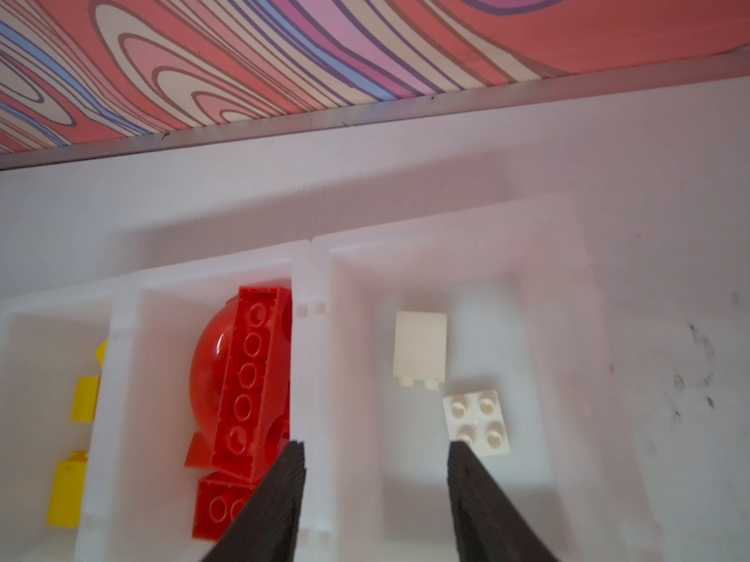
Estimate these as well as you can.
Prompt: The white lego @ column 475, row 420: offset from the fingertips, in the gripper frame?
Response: 2.5 in right, then 2.5 in down, then 2.6 in forward

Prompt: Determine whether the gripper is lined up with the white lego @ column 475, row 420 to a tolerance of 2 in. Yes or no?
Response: No

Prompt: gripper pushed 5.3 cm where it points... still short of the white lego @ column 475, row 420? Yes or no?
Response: Yes

